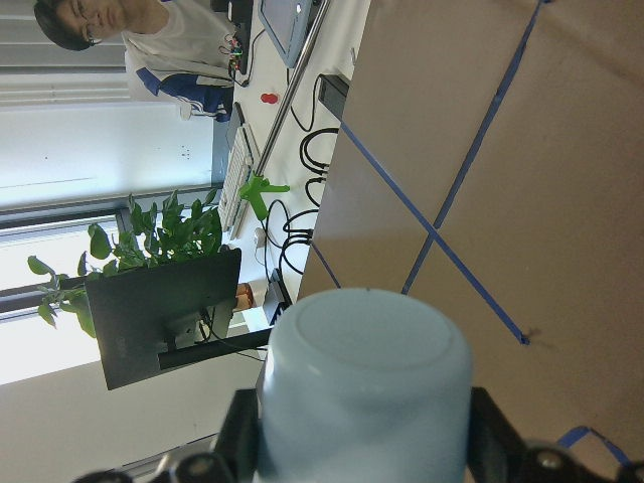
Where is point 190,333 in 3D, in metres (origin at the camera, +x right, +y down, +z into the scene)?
(-0.332, 0.229, 1.166)

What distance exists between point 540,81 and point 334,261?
451mm

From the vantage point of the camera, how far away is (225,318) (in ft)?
3.909

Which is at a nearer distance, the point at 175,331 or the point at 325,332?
the point at 325,332

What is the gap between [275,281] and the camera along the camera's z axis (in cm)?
122.9

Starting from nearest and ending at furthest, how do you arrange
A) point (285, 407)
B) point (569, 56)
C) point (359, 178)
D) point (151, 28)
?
point (285, 407) → point (569, 56) → point (359, 178) → point (151, 28)

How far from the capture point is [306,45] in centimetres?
80.7

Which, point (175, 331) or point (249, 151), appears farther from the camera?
point (249, 151)

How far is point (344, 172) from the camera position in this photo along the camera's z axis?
69.8cm

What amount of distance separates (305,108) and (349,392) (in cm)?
87.0

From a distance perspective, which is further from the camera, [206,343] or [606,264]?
[206,343]

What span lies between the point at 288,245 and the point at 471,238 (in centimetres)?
52.7

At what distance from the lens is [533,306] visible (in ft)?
1.415

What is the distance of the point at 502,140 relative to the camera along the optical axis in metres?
0.432

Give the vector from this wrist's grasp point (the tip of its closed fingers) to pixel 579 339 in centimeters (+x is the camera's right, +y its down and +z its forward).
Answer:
(20.4, 2.5, 23.5)

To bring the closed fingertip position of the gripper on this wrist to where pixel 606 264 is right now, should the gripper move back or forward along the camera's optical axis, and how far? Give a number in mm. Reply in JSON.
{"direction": "forward", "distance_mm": 203}

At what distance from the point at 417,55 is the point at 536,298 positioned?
285mm

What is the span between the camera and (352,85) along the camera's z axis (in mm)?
637

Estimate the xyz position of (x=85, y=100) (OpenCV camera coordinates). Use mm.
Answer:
(-1672, -989, 3265)

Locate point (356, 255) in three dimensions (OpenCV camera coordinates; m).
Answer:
(0.049, 0.020, 0.705)

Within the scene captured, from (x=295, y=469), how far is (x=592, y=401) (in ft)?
1.219

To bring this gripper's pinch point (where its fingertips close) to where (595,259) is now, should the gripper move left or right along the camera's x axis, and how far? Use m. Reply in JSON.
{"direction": "right", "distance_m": 0.203}

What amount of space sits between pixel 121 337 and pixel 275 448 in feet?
3.434

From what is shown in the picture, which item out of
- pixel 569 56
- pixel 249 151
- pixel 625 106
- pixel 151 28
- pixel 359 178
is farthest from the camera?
pixel 151 28

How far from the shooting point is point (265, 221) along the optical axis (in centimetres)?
125.9

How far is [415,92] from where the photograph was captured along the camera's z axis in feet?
1.730

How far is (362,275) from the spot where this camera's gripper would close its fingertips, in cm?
54.2
